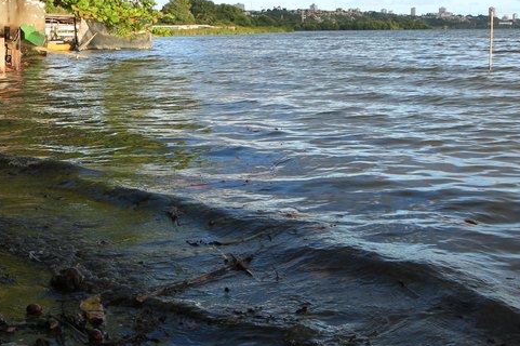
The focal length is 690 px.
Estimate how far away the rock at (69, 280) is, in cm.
446.5
